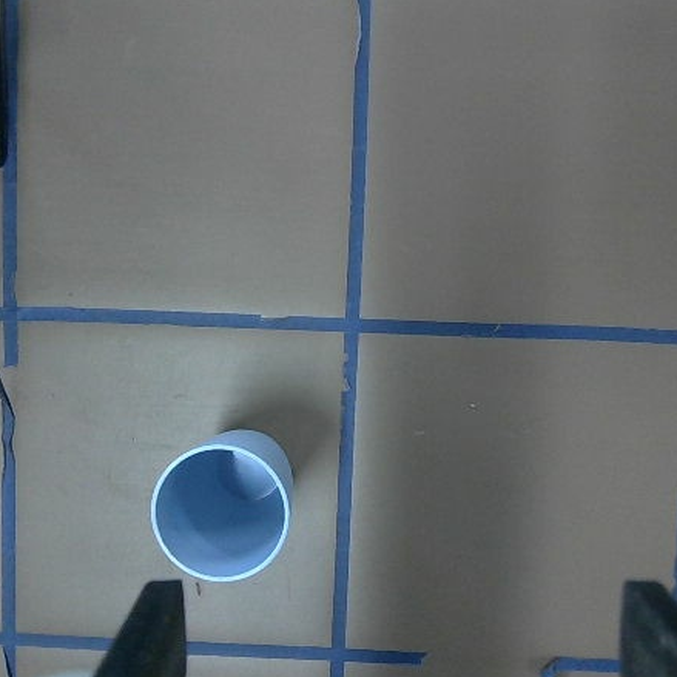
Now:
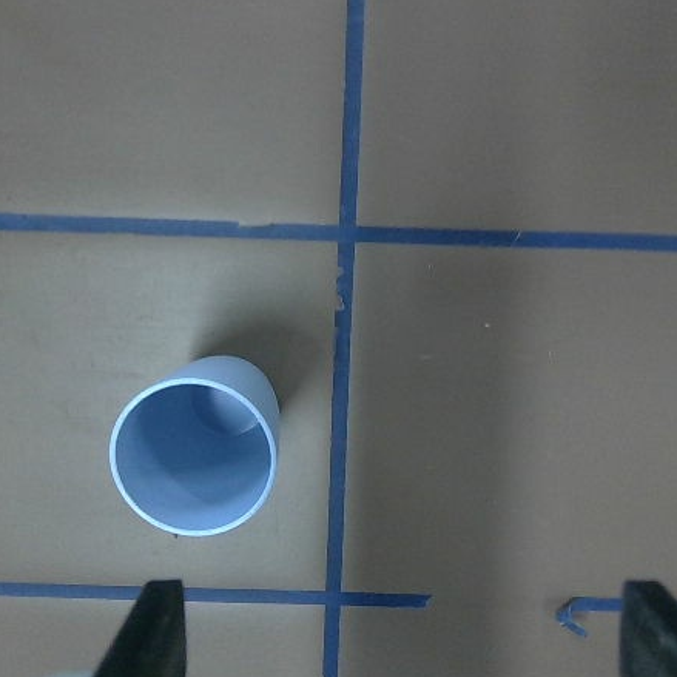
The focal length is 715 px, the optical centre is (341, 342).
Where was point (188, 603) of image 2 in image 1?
[208, 656]
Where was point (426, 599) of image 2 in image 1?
[421, 656]
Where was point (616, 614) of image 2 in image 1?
[597, 672]
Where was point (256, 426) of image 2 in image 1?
[273, 491]
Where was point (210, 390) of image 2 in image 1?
[235, 455]
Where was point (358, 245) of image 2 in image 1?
[361, 336]
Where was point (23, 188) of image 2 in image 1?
[83, 288]
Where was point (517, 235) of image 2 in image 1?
[496, 328]
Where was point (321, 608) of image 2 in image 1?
[327, 664]
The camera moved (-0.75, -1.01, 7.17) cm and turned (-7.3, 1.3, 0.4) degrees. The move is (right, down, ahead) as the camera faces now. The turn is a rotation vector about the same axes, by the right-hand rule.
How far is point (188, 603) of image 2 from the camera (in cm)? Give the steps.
Same point in image 1: (208, 656)
Lens distortion: small
Corrected for the turn = (208, 656) rotated by (7.3, -1.3, -0.4) degrees = (199, 555)
Shift in y = 555 − 603 = -48 px
Pixels from centre = 555 − 342 = 213 px
Depth = (focal length × move down − pixels from centre × move ahead) / shift = (715 × (-1.01) − 213 × 7.17) / (-48) = (-722.15 − 1527.21) / (-48) = -2249.36 / (-48) = 46.9 cm
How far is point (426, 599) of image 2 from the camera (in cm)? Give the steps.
Same point in image 1: (421, 656)
Lens distortion: small
Corrected for the turn = (421, 656) rotated by (7.3, -1.3, -0.4) degrees = (403, 552)
Shift in y = 552 − 599 = -47 px
Pixels from centre = 552 − 342 = 210 px
Depth = (focal length × move down − pixels from centre × move ahead) / shift = (715 × (-1.01) − 210 × 7.17) / (-47) = (-722.15 − 1505.7) / (-47) = -2227.85 / (-47) = 47.4 cm
